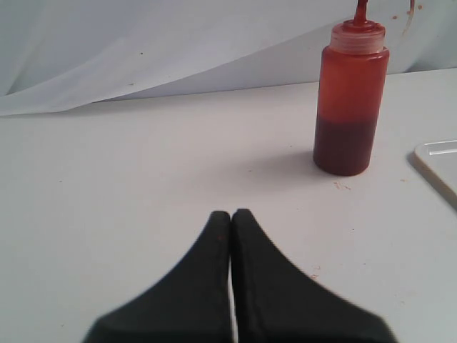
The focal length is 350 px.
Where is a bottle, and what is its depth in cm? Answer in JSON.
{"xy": [351, 106], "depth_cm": 40.6}
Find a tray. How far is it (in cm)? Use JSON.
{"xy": [437, 162], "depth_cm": 45.9}
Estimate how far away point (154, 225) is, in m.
0.40
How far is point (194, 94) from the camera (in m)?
0.70
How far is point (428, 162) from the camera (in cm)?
45.4
